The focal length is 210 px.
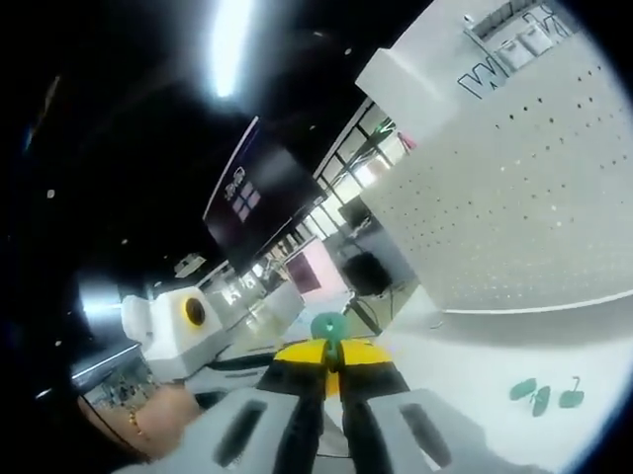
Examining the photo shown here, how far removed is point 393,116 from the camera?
2.413 m

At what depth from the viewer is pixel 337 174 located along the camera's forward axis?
17.126ft

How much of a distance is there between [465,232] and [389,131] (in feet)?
12.590

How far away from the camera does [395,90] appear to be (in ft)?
6.969

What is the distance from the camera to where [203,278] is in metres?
5.400

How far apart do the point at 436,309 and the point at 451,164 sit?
402 mm

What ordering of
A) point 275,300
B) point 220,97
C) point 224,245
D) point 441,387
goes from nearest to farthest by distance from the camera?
point 441,387
point 224,245
point 220,97
point 275,300

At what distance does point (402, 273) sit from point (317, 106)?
278.3cm

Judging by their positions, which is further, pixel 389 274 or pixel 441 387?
pixel 389 274

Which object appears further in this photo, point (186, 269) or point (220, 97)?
point (186, 269)

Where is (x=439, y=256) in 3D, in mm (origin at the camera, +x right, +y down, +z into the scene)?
(218, 28, 376)

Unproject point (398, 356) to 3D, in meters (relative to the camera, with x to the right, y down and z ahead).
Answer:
(0.168, 0.284, 0.443)

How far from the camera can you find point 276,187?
610mm

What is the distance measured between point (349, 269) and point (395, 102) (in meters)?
2.380

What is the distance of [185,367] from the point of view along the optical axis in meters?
0.099

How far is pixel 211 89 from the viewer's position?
1.406 metres

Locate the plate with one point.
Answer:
[515,197]

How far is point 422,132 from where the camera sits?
2.256m
